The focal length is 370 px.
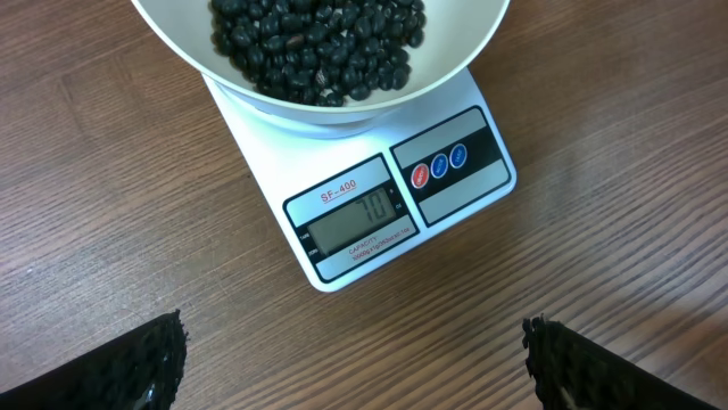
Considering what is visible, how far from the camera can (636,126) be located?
0.283 metres

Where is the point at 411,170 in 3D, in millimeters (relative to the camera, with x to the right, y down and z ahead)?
(29, -22, 230)

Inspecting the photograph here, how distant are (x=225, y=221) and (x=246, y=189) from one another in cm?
2.3

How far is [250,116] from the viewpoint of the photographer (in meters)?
0.214

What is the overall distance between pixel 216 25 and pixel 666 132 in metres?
0.330

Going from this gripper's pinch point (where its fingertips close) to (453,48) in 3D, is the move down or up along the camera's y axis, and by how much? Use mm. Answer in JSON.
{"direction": "up", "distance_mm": 110}

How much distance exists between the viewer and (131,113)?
227 millimetres

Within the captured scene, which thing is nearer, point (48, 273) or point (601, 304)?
point (48, 273)

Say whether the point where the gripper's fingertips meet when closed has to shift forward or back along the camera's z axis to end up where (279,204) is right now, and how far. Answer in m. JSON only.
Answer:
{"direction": "forward", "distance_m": 0.119}

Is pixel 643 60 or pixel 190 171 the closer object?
pixel 190 171

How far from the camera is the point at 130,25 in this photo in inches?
9.10

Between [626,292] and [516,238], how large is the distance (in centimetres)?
9.5

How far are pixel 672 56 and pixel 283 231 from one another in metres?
0.333

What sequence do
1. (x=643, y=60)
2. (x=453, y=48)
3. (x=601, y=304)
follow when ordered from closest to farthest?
(x=453, y=48)
(x=601, y=304)
(x=643, y=60)

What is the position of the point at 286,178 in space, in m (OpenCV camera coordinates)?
(-0.046, -0.016, 0.215)

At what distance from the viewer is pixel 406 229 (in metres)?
0.230

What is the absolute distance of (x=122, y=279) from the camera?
0.218 m

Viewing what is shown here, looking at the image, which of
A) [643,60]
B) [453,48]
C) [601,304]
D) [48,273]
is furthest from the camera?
[643,60]

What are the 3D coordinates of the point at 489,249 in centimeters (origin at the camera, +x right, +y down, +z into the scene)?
(8.6, 3.1, 25.6)

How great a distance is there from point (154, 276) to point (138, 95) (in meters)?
0.113

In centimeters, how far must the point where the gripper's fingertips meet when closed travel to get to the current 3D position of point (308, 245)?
12.7

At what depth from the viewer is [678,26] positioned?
29.7 centimetres

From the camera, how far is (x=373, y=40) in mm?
200

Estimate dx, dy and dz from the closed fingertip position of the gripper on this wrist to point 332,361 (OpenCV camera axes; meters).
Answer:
(-0.020, 0.065, 0.139)

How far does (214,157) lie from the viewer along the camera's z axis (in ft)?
0.762

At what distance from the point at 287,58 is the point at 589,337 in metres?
0.274

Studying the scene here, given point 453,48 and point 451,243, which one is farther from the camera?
point 451,243
